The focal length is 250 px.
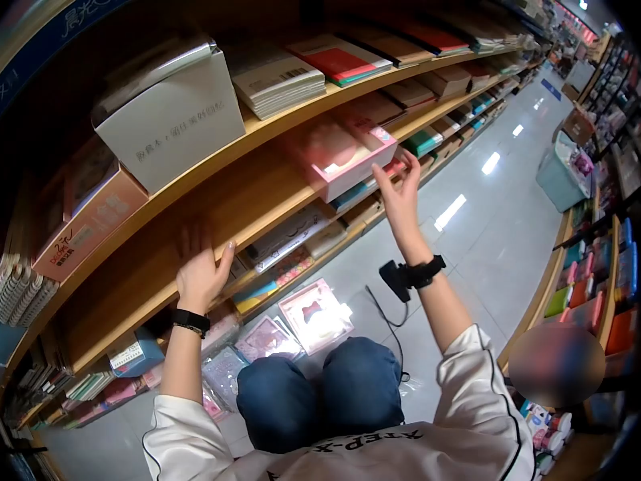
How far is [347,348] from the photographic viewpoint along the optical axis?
0.45 meters

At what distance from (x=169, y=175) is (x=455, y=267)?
1015 millimetres

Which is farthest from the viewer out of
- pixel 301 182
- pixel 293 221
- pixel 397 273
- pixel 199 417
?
pixel 293 221

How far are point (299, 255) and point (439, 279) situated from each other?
501 mm

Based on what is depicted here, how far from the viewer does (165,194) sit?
20.8 cm

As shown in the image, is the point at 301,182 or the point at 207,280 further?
the point at 301,182

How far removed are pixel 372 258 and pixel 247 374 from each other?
624 millimetres

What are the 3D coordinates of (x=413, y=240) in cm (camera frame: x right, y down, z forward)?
(13.4, 0.1, 33.6)

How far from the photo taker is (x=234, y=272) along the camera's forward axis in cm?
52.8

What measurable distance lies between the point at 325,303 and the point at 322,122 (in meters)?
0.53

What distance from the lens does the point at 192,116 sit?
0.552ft

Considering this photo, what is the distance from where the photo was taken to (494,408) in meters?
0.17

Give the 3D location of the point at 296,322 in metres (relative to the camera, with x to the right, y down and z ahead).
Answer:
(-0.073, 0.256, 0.740)

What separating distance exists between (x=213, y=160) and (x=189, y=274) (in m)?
0.20

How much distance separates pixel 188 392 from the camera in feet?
0.83

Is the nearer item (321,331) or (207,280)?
(207,280)

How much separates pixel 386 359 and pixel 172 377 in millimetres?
376

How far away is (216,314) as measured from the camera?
688 millimetres

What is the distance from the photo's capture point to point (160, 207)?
0.695ft

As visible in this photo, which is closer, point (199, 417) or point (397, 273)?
point (199, 417)

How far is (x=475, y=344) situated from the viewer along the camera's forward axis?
279 mm

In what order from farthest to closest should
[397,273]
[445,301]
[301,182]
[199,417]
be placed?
[301,182] > [397,273] > [445,301] > [199,417]

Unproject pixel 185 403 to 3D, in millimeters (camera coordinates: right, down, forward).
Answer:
(-173, 216, 233)
